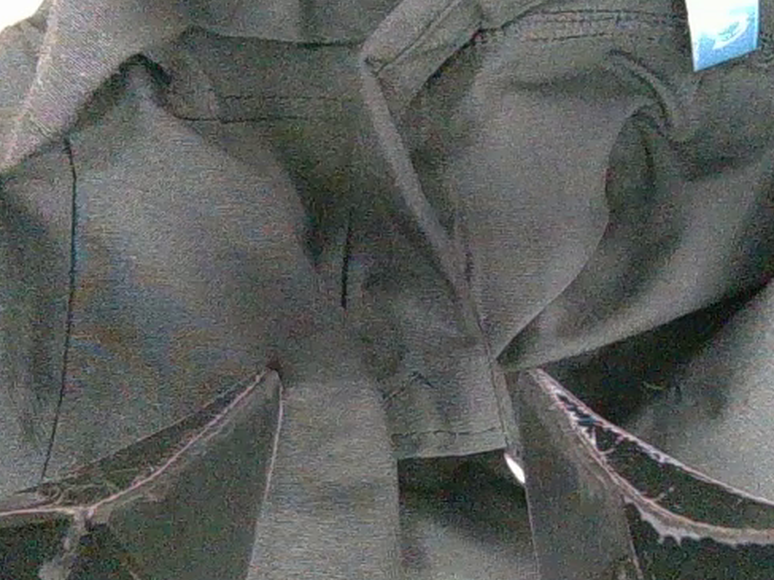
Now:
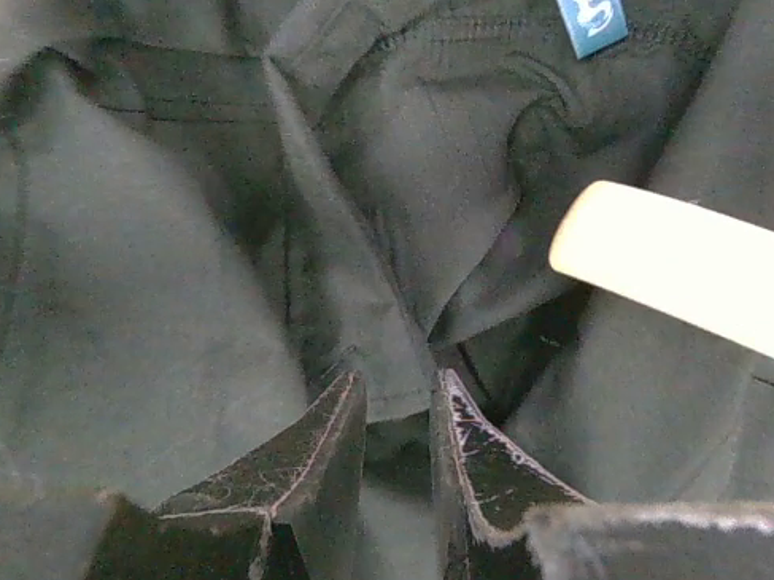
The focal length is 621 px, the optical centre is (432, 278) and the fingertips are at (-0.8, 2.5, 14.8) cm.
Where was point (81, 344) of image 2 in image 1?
[141, 376]
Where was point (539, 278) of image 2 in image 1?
[633, 308]
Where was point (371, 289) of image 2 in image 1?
[440, 309]
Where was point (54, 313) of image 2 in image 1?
[115, 345]
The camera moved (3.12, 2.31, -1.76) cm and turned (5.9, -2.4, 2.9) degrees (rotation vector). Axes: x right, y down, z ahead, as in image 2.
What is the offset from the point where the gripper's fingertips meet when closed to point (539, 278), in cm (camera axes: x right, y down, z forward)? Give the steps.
In image 1: (633, 308)
Lens distortion: small
Without the rotation = (633, 308) rotated by (-5.9, 2.4, -2.9) degrees = (667, 362)
Shift in x = 667 − 539 = 128 px
Pixels from centre = 667 − 432 = 235 px
Depth = (focal length × move right − pixels from centre × move ahead) / shift = (621 × 3.12 − 235 × (-1.76)) / 128 = (1937.52 − (-413.6)) / 128 = 2351.12 / 128 = 18.4 cm
Right of the camera = (x − centre x) × depth / focal length = (539 − 432) × 18.4 / 621 = 3.2 cm
Down from the camera = (y − centre y) × depth / focal length = (278 − 278) × 18.4 / 621 = 0.0 cm
Offset = (right, down, depth) − fingertips = (3.2, 0.0, 18.4) − (-0.8, 2.5, 14.8) = (4.0, -2.5, 3.6) cm
If I closed now, would that point be between the fingertips? no
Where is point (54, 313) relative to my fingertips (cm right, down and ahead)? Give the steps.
In image 1: (115, 345)
Lens distortion: small
Without the rotation = (115, 345) rotated by (-5.9, 2.4, -2.9) degrees = (147, 424)
Shift in y = 424 − 313 = 111 px
Pixels from centre = 424 − 278 = 146 px
Depth = (focal length × move down − pixels from centre × move ahead) / shift = (621 × 2.31 − 146 × (-1.76)) / 111 = (1434.51 − (-256.96)) / 111 = 1691.47 / 111 = 15.2 cm
Right of the camera ≈ -9.4 cm
Down from the camera ≈ 0.9 cm
Offset = (right, down, depth) − fingertips = (-9.4, 0.9, 15.2) − (-0.8, 2.5, 14.8) = (-8.6, -1.6, 0.4) cm
If I closed now, would that point be between the fingertips? no
